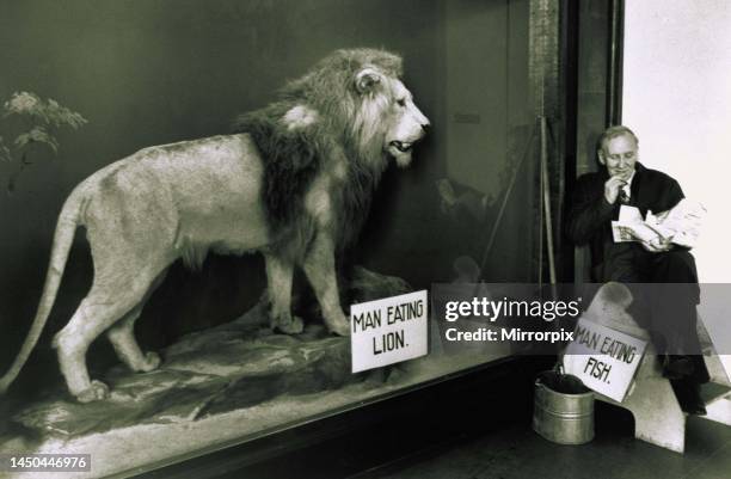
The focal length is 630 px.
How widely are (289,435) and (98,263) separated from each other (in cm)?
102

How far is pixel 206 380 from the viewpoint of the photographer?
2400 millimetres

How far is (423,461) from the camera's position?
9.65 feet

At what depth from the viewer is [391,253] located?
291 centimetres

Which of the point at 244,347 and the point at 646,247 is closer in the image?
the point at 244,347

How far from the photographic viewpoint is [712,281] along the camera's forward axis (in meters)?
3.59

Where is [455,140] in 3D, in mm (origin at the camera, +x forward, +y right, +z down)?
(3080, 443, -487)

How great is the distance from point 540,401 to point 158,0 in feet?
8.23

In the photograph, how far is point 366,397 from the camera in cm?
282

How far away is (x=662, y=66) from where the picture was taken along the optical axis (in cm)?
354

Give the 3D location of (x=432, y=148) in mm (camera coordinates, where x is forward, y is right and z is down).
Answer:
(2994, 323, -434)

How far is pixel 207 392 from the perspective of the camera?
7.86ft

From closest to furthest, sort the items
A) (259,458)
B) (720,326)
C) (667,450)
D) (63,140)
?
(63,140) < (259,458) < (667,450) < (720,326)

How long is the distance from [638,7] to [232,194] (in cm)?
260

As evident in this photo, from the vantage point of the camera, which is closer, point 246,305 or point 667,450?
point 246,305

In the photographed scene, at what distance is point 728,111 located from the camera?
338cm

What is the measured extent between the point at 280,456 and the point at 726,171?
9.18ft

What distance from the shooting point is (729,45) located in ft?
10.9

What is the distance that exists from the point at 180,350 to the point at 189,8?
1254mm

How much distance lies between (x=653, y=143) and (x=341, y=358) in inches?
89.1

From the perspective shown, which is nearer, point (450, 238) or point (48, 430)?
point (48, 430)

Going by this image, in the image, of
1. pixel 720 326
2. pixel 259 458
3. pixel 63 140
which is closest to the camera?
pixel 63 140

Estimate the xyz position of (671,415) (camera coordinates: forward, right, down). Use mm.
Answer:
(3004, 1469, 842)
